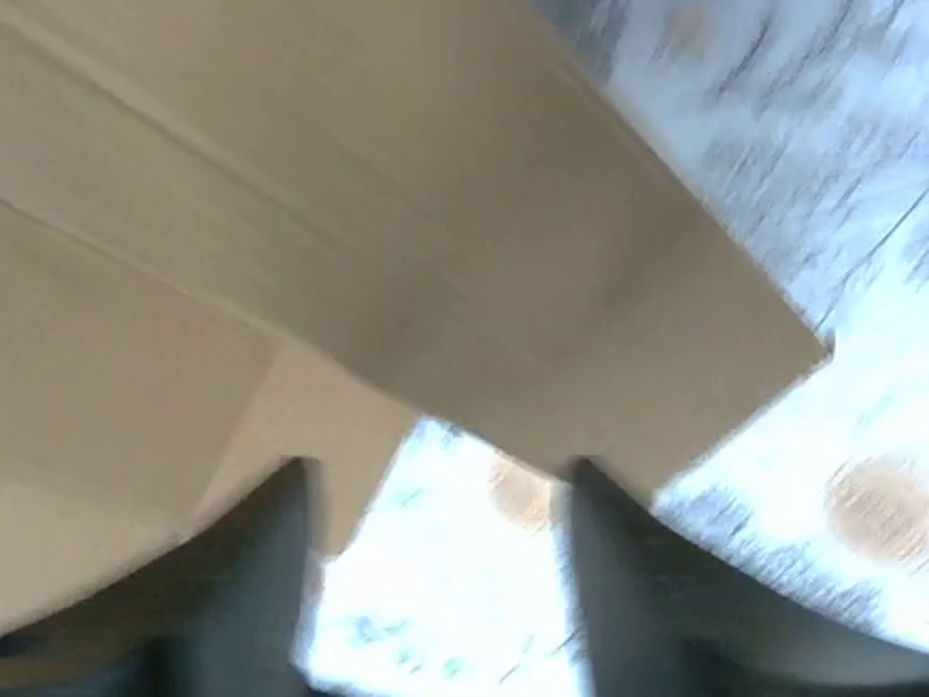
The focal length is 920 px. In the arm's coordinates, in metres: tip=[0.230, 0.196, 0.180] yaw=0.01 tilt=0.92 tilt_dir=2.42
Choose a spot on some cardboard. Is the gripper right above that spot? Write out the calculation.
Cardboard: pixel (88, 177)
Going straight down, the gripper lands at: (618, 399)
Error right in the image ≈ -0.029 m
Error up in the image ≈ 0.048 m
Image right, in the arm's axes = (cos(yaw), sin(yaw)) = (cos(0.01), sin(0.01)) = (1.000, 0.010)
Image up, in the arm's axes = (-sin(yaw), cos(yaw)) = (-0.010, 1.000)
Move = error right * image right + error up * image up = -0.029 * (1.000, 0.010) + 0.048 * (-0.010, 1.000) = (-0.029, 0.048) m
New position = tip + move = (0.230, 0.196) + (-0.029, 0.048) = (0.201, 0.244) m
Length of the move = sqrt((-0.029)^2 + 0.048^2) = 0.056 m
Lined up (within 0.02 m)? 0.056 >= 0.02, so no
